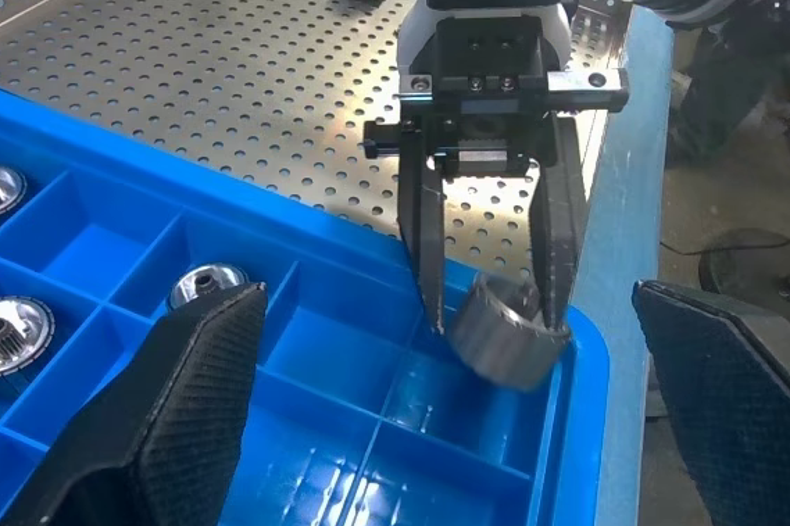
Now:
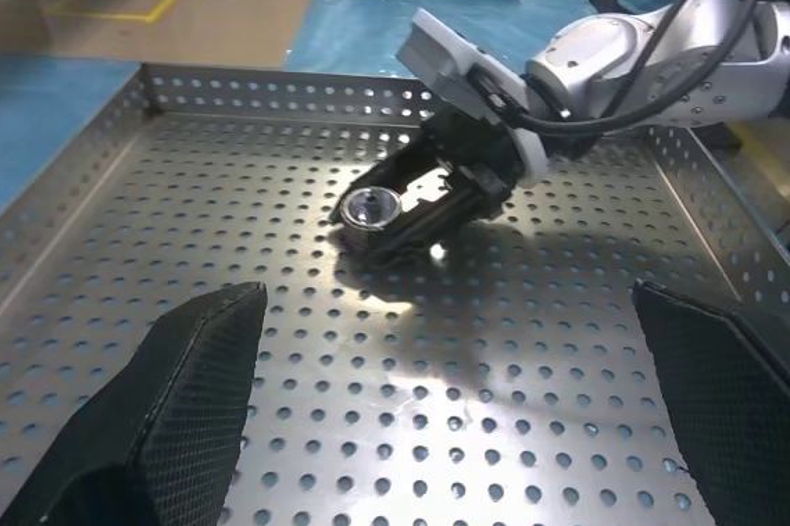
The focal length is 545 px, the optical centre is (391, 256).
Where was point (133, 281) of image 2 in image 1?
out of view
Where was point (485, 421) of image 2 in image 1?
[355, 111]
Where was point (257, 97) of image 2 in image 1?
out of view
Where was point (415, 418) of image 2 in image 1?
[315, 96]
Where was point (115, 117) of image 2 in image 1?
out of view
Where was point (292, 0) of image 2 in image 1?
out of view
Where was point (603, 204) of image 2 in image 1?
hidden
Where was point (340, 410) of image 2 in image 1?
[274, 78]
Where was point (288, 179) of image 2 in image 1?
out of view
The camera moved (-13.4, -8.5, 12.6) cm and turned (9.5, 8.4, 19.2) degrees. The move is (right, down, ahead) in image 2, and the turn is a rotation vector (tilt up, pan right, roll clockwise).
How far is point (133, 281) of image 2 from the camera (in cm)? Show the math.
Match in image 1: out of view, so can't triangulate
Depth ~ 28.0 cm
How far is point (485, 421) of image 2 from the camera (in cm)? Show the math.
Match in image 1: (355, 111)
Lens distortion: small
Corrected for the turn = (355, 111) rotated by (-9.5, -8.4, -19.2) degrees = (246, 233)
Parallax in x = 246 - 485 = -239 px
Pixels from centre = 246 - 391 = -145 px
Depth = (focal length * move right - pixels from centre * move ahead) / parallax = (545 * (-13.4) - (-145) * 12.6) / (-239) = (-7303 - (-1827)) / (-239) = -5476 / (-239) = 22.9 cm
